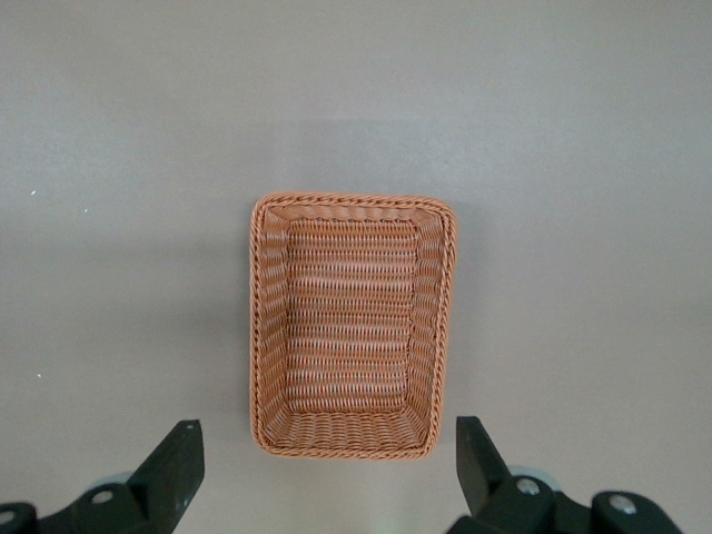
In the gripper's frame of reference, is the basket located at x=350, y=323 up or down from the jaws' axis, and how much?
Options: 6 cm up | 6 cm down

6 cm down

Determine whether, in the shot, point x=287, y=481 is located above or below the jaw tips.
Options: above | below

below

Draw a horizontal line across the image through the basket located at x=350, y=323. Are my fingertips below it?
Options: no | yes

yes

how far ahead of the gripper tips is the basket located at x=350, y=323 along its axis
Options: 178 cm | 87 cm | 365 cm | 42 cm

42 cm

